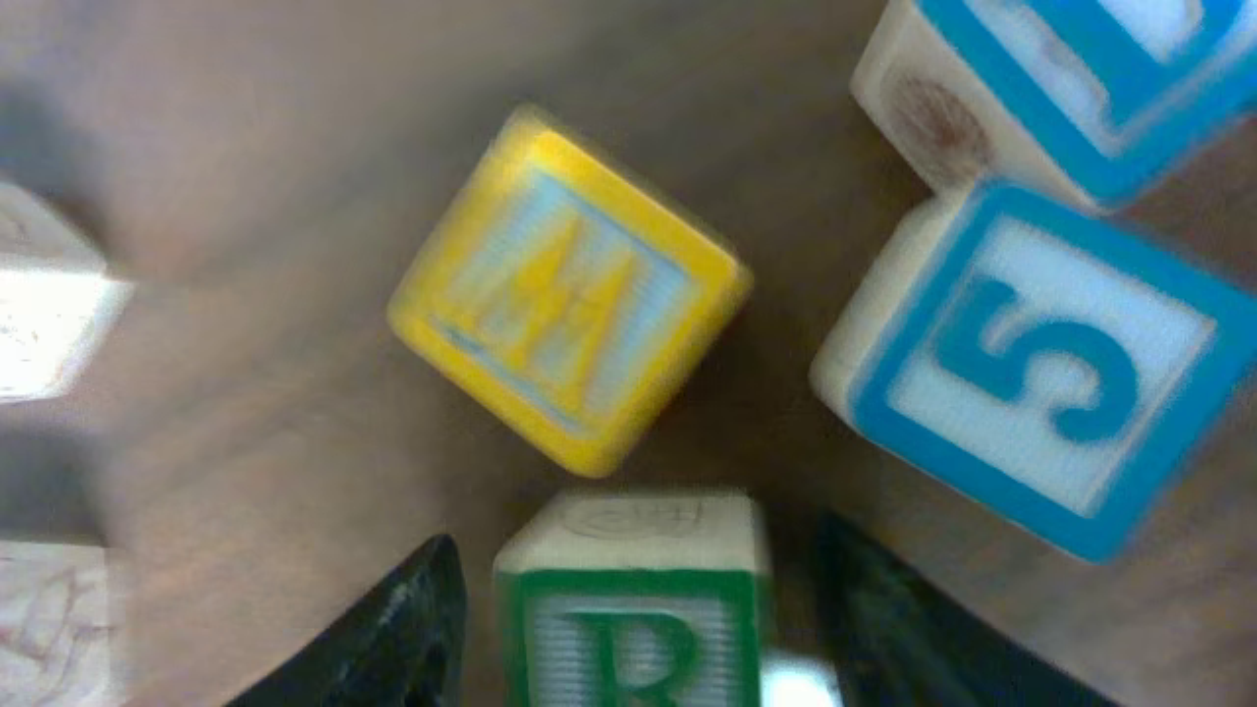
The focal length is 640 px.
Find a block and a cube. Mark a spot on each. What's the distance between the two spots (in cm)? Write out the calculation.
Block: pixel (1036, 354), depth ≈ 6.3 cm
Cube: pixel (1057, 95), depth ≈ 6.1 cm
Offset in the image plane ≈ 2.5 cm
Depth offset = 6.3 − 6.1 = 0.2 cm
Distance = √(offset in the image plane² + depth offset²) = √(2.5² + 0.2²) = 2.5 cm
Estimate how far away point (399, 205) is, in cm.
10.8
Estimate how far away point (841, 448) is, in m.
0.097
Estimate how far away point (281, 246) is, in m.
0.112
